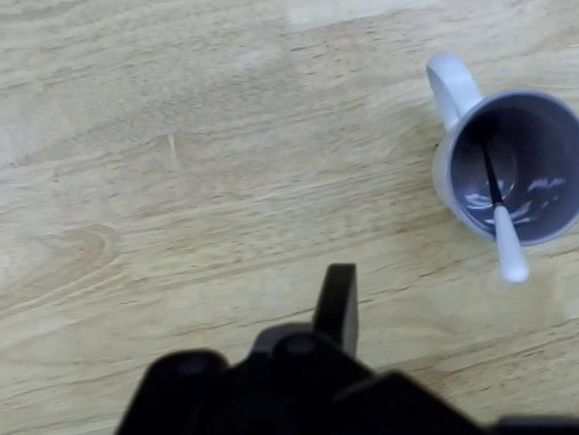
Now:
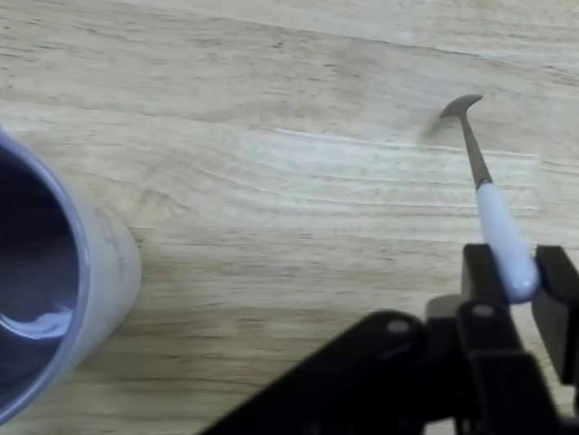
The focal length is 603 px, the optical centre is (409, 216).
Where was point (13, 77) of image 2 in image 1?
[417, 64]
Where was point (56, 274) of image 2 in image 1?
[478, 170]
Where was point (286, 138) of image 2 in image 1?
[578, 50]
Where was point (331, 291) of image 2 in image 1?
out of view
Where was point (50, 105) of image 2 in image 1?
hidden
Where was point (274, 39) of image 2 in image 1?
out of view
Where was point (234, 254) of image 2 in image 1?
hidden
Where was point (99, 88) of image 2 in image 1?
[463, 54]
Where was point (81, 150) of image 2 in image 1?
hidden
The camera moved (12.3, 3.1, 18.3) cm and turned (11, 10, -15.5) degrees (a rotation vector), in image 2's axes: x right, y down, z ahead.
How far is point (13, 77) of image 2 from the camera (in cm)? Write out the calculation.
Same point in image 1: (417, 64)
Lens distortion: small
Corrected for the turn = (417, 64) rotated by (-11, -10, 15.5) degrees = (338, 174)
Shift in x = 338 - 13 = 325 px
Pixels from centre = 338 - 409 = -71 px
Depth = (focal length × move right - pixels from centre × move ahead) / shift = (603 × 12.3 - (-71) × 18.3) / 325 = (7416.9 - (-1299.3)) / 325 = 8716.2 / 325 = 26.8 cm
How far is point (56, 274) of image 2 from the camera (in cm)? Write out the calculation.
Same point in image 1: (478, 170)
Lens distortion: small
Corrected for the turn = (478, 170) rotated by (-11, -10, 15.5) degrees = (368, 291)
Shift in x = 368 - 56 = 312 px
Pixels from centre = 368 - 409 = -41 px
Depth = (focal length × move right - pixels from centre × move ahead) / shift = (603 × 12.3 - (-41) × 18.3) / 312 = (7416.9 - (-750.3)) / 312 = 8167.2 / 312 = 26.2 cm
